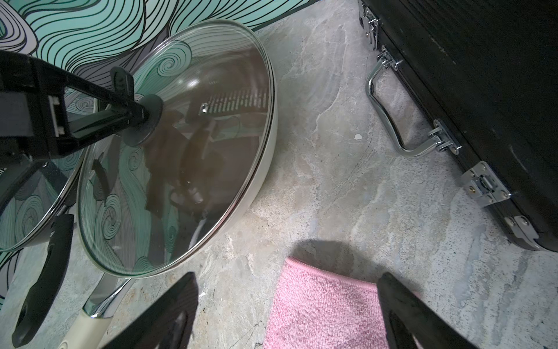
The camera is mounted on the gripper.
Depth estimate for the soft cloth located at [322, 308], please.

7.2 inches.

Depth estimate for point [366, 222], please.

8.2 inches.

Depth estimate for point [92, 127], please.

6.9 inches.

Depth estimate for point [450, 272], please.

6.7 inches.

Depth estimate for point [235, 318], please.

9.1 inches.

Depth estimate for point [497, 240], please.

6.5 inches.

